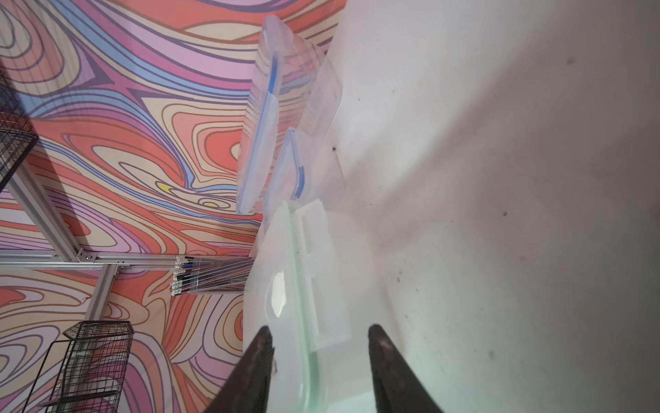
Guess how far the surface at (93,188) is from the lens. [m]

0.496 m

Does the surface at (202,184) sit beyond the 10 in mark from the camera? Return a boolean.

true

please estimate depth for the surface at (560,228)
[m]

0.094 m

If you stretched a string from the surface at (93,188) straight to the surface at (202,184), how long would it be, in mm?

218 mm

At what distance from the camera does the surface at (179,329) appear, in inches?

25.6 in

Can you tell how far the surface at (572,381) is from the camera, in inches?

3.4 in

